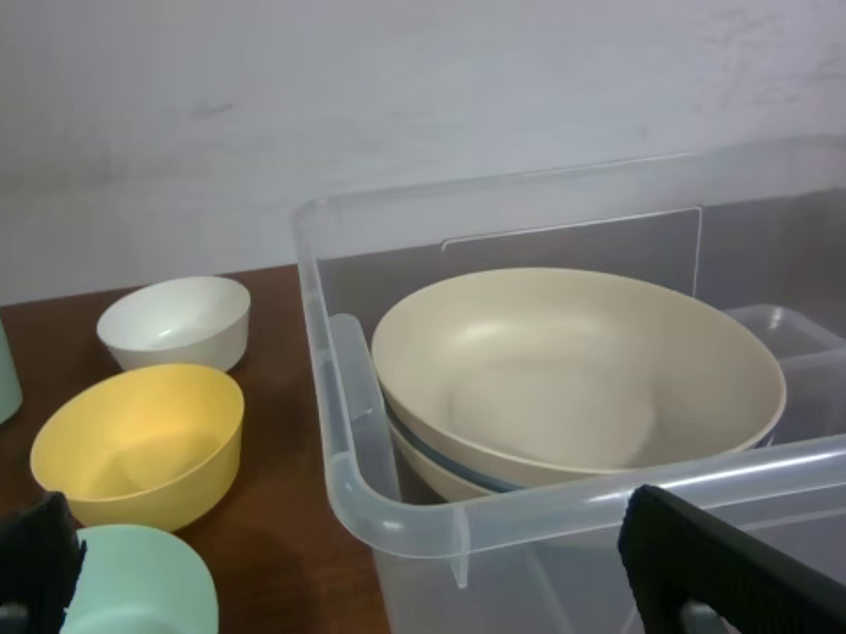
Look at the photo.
<question>how much further forward from the jaw tips to the yellow bowl at pixel (136, 448)
Roughly is fine.</question>
<answer>23 cm</answer>
<question>In gripper-forward terms, how far away is the white bowl at pixel (175, 323) from the tips? Roughly is fine.</question>
<answer>38 cm</answer>
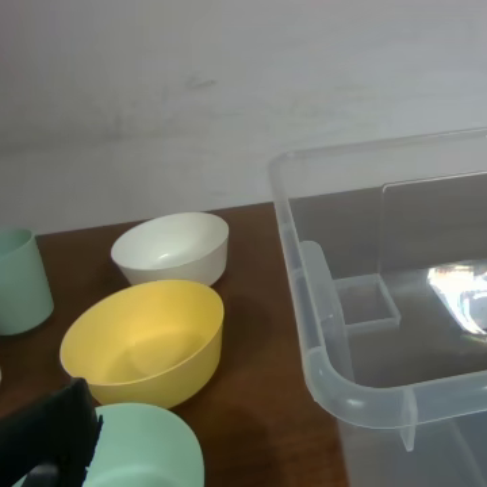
<question>how much further forward from the jaw tips to the white bowl at pixel (171, 248)
Roughly is fine.</question>
<answer>37 cm</answer>
<question>In gripper-forward terms, how far away is the yellow bowl at pixel (141, 344) from the tips? Roughly is fine.</question>
<answer>23 cm</answer>
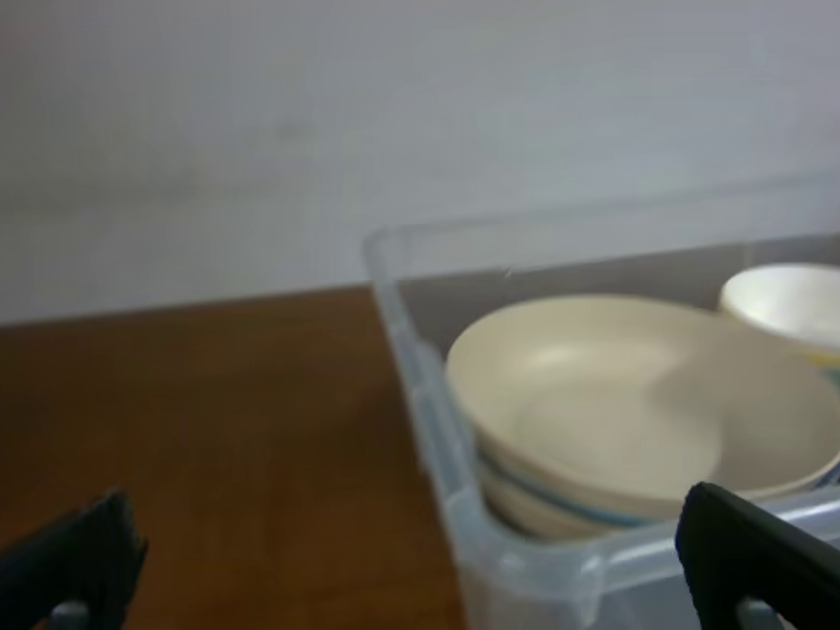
<question>how much further forward from the jaw tips to the white bowl at pixel (632, 399)
Roughly is fine.</question>
<answer>24 cm</answer>
